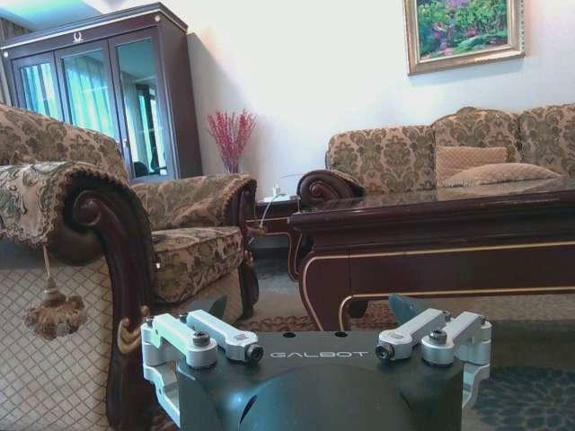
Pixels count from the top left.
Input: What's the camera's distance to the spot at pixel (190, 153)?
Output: Approximately 2.97 m.
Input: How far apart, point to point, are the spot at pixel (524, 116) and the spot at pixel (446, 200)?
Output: Approximately 2.13 m.
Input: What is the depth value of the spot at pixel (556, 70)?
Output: Approximately 2.48 m.
